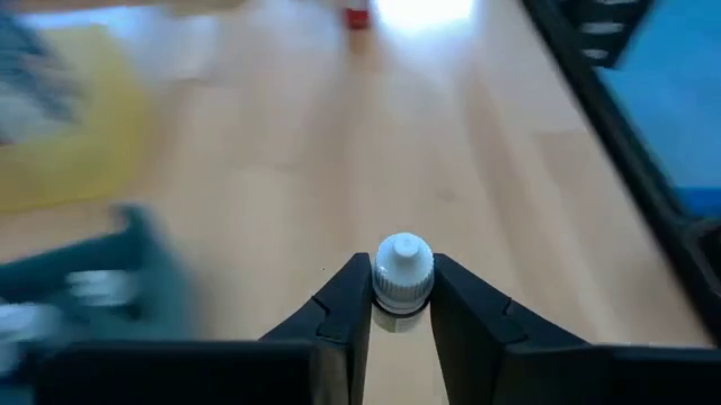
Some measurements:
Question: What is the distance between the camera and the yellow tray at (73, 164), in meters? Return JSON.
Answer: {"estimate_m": 0.249}

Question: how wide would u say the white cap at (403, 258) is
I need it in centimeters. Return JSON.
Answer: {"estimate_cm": 1.5}

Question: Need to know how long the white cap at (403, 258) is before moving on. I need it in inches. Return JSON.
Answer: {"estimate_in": 0.8}

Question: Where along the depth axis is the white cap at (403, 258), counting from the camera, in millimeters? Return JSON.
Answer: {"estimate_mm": 86}

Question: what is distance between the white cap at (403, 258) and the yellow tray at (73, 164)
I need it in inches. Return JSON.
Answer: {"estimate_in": 10.6}

